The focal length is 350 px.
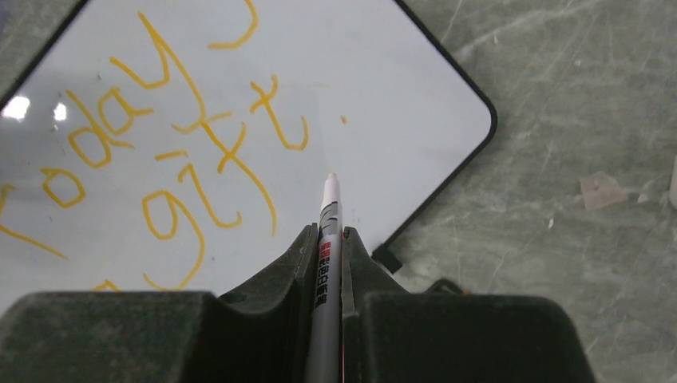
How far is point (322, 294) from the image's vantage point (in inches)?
3.89

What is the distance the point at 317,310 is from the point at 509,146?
0.294 metres

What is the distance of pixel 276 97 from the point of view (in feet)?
0.893

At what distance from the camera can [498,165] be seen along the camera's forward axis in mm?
327

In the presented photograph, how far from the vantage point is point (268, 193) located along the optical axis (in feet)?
0.951

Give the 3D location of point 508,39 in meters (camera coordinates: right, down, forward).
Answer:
(0.163, -0.150, 0.342)

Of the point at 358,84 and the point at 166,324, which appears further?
the point at 358,84

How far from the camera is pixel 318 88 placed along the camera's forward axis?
0.275 m

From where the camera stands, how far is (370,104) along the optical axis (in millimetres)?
282

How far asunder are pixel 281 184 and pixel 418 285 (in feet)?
0.527

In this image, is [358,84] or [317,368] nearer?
[317,368]

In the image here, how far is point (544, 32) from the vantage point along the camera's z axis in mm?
334

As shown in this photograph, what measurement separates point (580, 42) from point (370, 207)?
254 millimetres

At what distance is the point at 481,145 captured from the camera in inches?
11.89

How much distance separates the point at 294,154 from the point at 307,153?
0.44 inches

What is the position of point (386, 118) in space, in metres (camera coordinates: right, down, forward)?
(0.034, -0.059, 0.287)

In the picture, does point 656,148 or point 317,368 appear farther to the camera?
point 656,148

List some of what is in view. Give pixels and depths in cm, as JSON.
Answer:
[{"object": "grey marker", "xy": [328, 211], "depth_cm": 15.3}, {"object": "whiteboard", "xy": [399, 96], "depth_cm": 28.4}]
